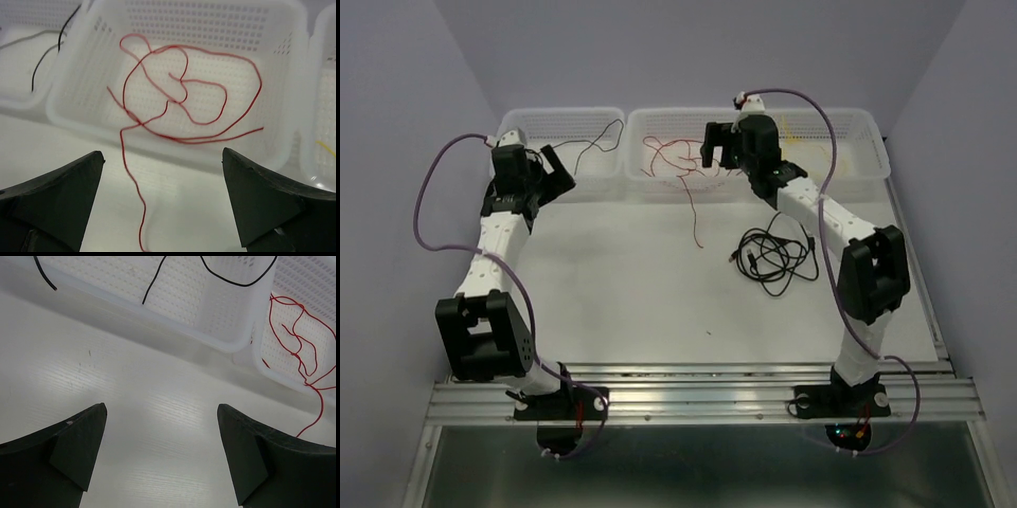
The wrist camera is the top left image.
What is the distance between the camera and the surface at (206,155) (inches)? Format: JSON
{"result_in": 9.6}
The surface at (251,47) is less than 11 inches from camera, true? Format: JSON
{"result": false}
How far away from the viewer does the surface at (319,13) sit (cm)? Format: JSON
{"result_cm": 27.9}
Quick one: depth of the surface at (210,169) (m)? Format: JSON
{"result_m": 0.338}
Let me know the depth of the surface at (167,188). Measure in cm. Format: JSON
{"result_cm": 34.2}
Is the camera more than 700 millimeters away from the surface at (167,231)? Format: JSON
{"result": false}
